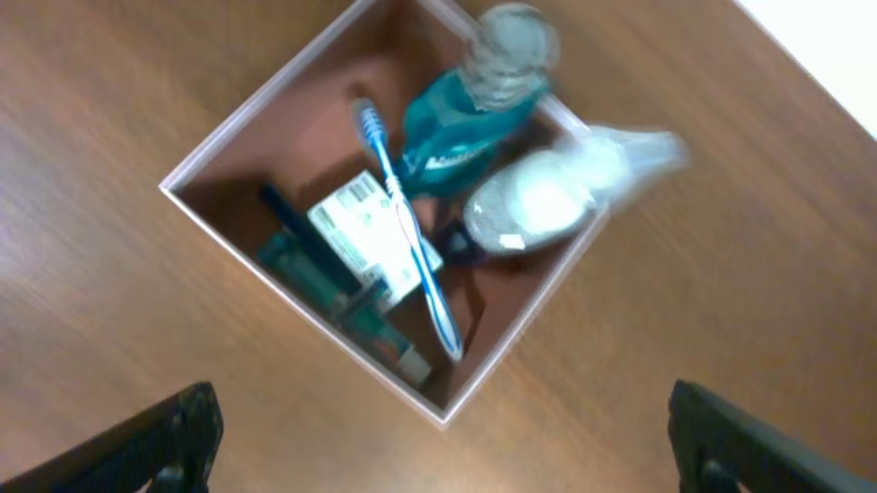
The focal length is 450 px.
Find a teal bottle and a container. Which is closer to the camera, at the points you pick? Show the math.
Teal bottle: at (470, 110), depth ≈ 21.2 cm
Container: at (284, 143), depth ≈ 32.1 cm
Comparison: 21.2 < 32.1
Closer to the camera: teal bottle
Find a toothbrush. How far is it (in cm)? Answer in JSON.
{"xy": [366, 118], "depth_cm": 30.6}
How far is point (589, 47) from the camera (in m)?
0.389
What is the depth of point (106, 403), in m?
0.286
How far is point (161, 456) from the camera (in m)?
0.076
